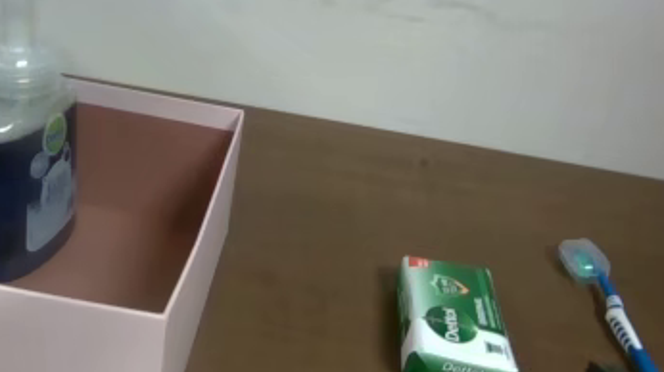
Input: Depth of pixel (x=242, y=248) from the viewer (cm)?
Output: 41.3 centimeters.
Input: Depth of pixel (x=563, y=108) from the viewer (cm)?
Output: 63.1 centimeters.
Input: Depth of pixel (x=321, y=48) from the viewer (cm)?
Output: 59.7 centimeters.
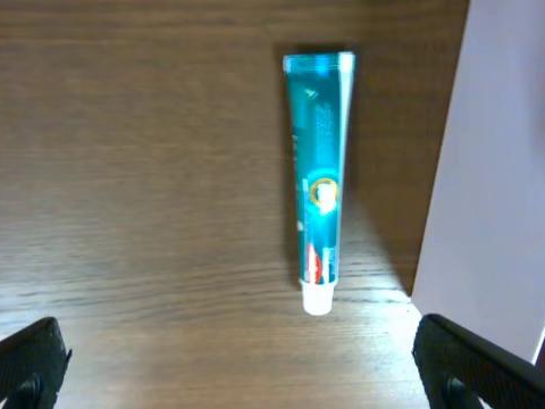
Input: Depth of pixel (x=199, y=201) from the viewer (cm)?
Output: 21.1 centimeters.
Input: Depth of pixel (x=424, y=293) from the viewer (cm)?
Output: 23.1 centimeters.
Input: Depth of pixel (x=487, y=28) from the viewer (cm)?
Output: 17.3 centimeters.
